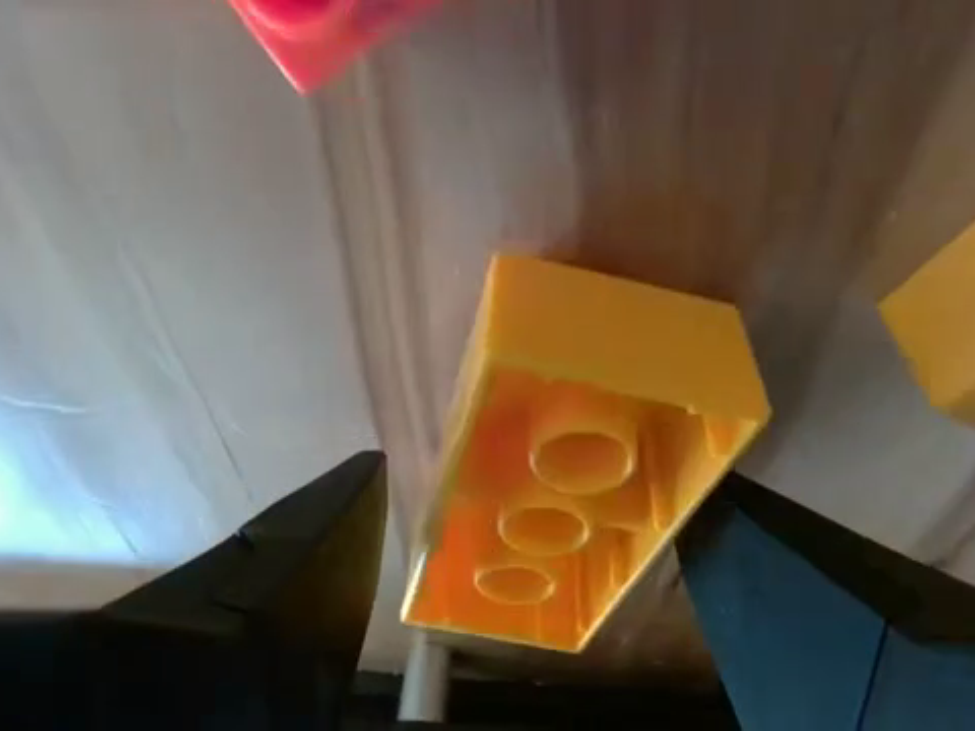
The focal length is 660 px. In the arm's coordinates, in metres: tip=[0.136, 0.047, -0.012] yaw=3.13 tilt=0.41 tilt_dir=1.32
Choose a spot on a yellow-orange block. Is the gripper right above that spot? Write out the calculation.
Yellow-orange block: at (588, 478)
Going straight down, the gripper lands at: (540, 486)
Gap right in the picture ≈ 0.005 m
Gap up in the picture ≈ 0.025 m
Picture right, in the arm's axes = (cos(yaw), sin(yaw)) = (cos(3.13), sin(3.13)) = (-1.000, 0.012)
Picture up, in the arm's axes = (-sin(yaw), cos(yaw)) = (-0.012, -1.000)
Move = gap right * picture right + gap up * picture up = 0.005 * (-1.000, 0.012) + 0.025 * (-0.012, -1.000) = (-0.005, -0.025) m
Goal = tip + move = (0.136, 0.047) + (-0.005, -0.025) = (0.131, 0.022) m
Distance to move = sqrt((-0.005)^2 + (-0.025)^2) = 0.025 m
Lined up (within 0.02 m)? 0.025 >= 0.02, so no
